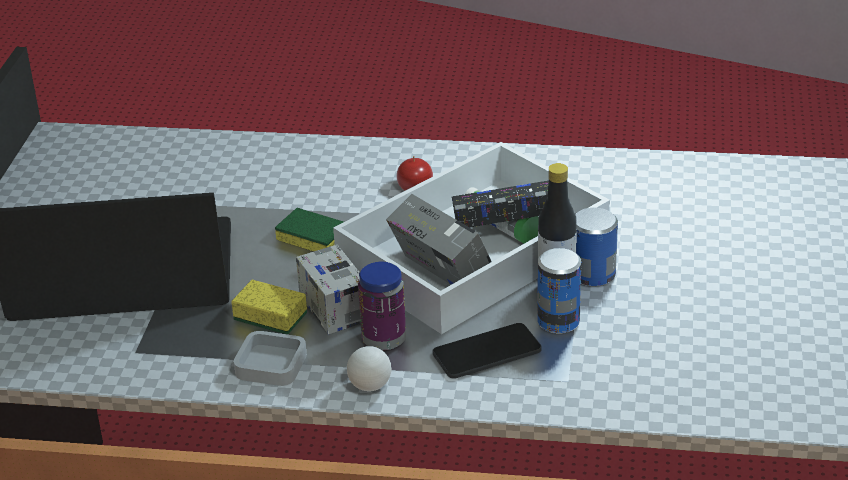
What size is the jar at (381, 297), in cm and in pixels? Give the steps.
True size ≈ 13.5 cm
Opposite edges: (379, 262), (384, 349)
Apparent size = sqrt((384 - 379)^2 + (349 - 262)^2) = 87 px
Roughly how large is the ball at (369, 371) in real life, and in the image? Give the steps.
True size ≈ 6.5 cm
Opposite edges: (369, 346), (369, 390)
Apparent size = 390 - 346 = 44 px
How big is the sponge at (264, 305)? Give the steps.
True size ≈ 11.0 cm
Opposite edges: (235, 297), (303, 316)
Apparent size = sqrt((303 - 235)^2 + (316 - 297)^2) = 71 px
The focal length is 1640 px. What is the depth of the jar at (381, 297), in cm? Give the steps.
Depth = focal length * true size / apparent size = 1640 * 13.5 / 87 = 254.5 cm
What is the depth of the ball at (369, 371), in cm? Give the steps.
Depth = focal length * true size / apparent size = 1640 * 6.5 / 44 = 242.3 cm
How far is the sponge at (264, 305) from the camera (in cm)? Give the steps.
Depth = focal length * true size / apparent size = 1640 * 11.0 / 71 = 254.1 cm
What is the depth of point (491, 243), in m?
2.747
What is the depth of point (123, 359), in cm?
253.1
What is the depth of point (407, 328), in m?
2.569
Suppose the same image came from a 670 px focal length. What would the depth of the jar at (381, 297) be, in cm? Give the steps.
Depth = focal length * true size / apparent size = 670 * 13.5 / 87 = 104.0 cm
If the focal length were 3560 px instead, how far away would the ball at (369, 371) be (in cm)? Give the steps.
Depth = focal length * true size / apparent size = 3560 * 6.5 / 44 = 525.9 cm
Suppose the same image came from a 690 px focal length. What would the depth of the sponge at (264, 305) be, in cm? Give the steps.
Depth = focal length * true size / apparent size = 690 * 11.0 / 71 = 106.9 cm
